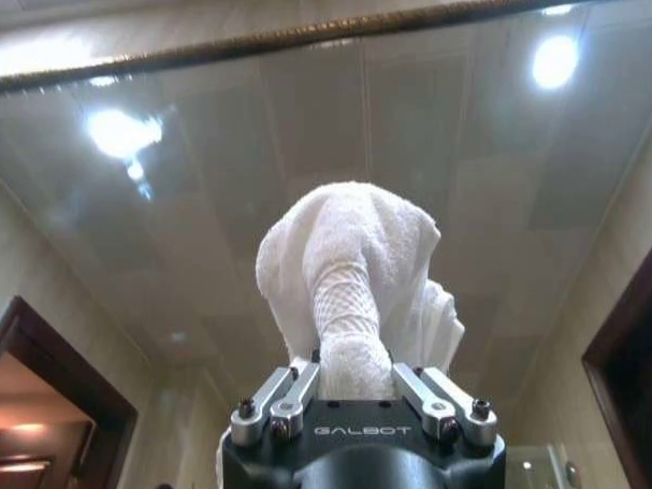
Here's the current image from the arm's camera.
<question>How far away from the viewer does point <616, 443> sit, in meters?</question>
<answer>roughly 1.211 m</answer>
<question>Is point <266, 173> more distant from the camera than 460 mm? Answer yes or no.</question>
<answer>yes</answer>
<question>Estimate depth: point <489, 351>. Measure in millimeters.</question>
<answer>roughly 1637 mm</answer>
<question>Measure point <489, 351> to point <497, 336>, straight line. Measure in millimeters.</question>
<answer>roughly 94 mm</answer>
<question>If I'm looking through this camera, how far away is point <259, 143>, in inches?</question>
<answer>roughly 41.7 in</answer>
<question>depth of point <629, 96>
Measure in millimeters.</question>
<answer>roughly 951 mm</answer>
